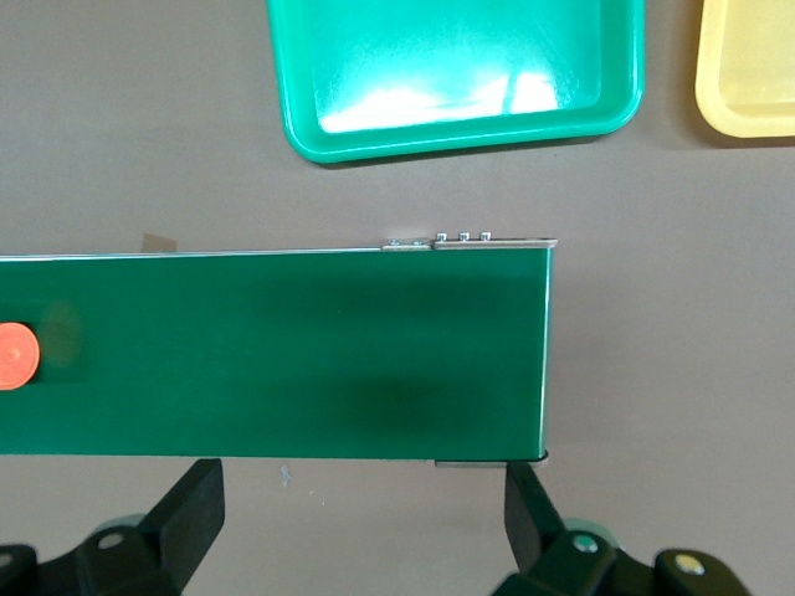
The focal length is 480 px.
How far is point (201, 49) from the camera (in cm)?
36.1
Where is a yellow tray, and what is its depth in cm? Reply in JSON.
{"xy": [747, 52], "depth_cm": 33.5}
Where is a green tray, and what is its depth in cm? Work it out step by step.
Position in the image: (385, 77)
Edge pixels: (278, 81), (642, 81)
Span in pixels = 642 - 278 = 364 px
True span ≈ 25.2 cm
Depth = focal length × true span / span in pixels = 480 × 25.2 / 364 = 33.2 cm
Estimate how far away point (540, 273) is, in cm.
31.3
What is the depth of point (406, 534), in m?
0.435
